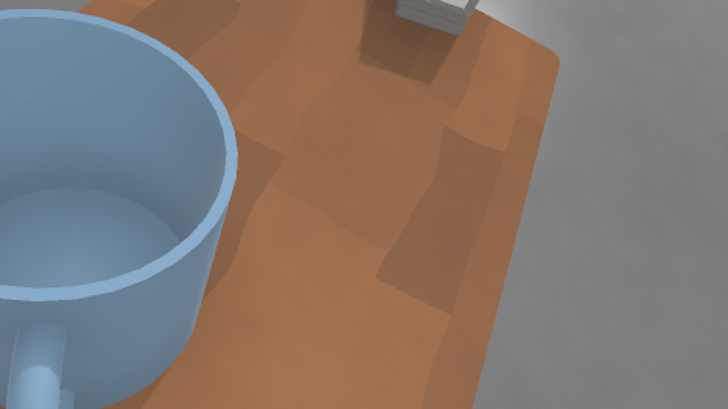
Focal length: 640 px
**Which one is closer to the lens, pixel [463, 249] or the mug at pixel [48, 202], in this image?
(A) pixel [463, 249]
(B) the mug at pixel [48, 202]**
B

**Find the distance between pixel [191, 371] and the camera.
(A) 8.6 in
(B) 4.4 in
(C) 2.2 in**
A

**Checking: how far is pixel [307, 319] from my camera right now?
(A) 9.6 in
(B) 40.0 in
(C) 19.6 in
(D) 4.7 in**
A

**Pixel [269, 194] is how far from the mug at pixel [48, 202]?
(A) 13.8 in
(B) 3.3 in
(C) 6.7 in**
B

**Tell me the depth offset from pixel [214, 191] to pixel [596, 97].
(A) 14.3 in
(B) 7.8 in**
B

